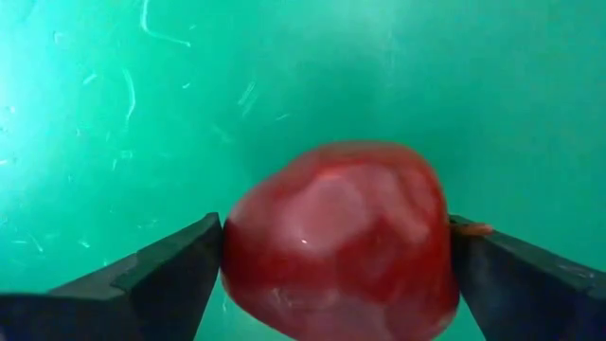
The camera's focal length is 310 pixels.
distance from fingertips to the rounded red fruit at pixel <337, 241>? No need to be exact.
Approximately 26 mm.
